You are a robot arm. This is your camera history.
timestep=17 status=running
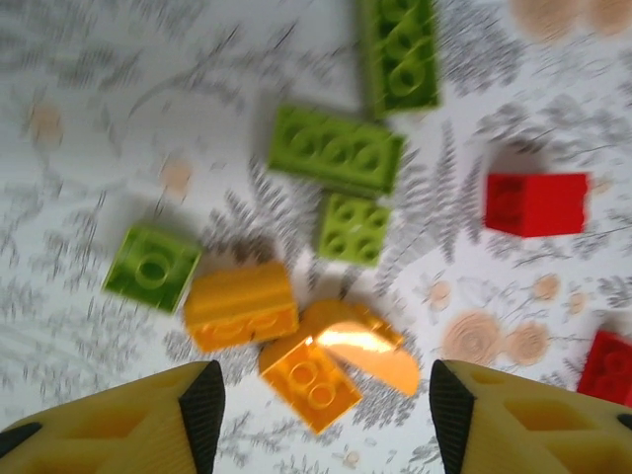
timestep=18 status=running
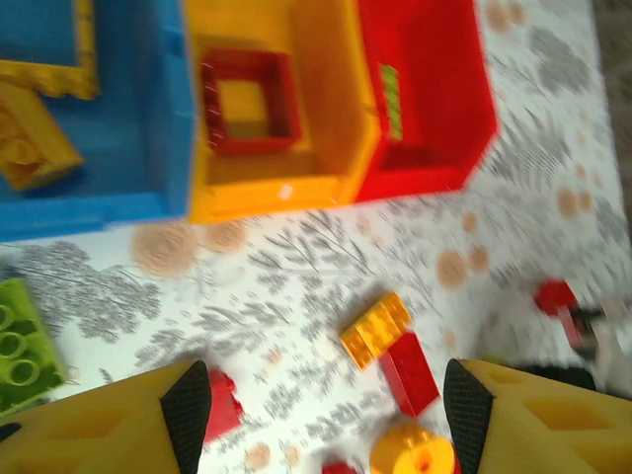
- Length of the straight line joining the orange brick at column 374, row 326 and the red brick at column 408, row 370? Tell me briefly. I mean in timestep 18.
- About 0.049 meters.
